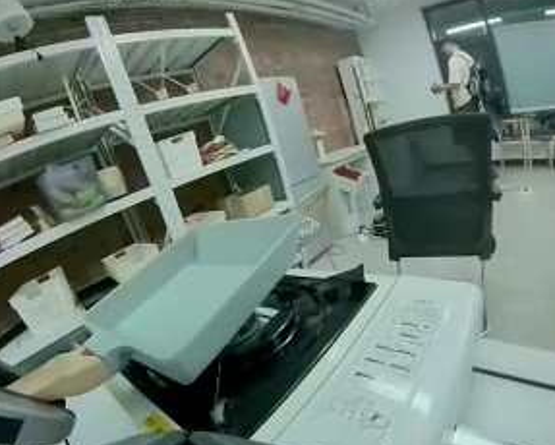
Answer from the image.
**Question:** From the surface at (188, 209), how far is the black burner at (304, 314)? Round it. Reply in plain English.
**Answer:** The distance is about 2.2 meters.

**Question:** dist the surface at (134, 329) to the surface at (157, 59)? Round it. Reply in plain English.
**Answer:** Around 2.1 meters, point to point.

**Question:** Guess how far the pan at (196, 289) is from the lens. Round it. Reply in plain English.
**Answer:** 0.3 meters.

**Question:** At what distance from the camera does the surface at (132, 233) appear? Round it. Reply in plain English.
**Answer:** Roughly 1.9 meters from the viewpoint.

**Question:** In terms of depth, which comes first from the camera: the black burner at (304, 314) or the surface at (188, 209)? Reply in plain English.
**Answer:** The black burner at (304, 314) sits closer.

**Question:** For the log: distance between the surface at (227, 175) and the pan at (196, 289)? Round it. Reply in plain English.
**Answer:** 2.4 meters

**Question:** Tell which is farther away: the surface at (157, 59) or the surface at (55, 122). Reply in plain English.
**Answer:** The surface at (157, 59), it's more distant.

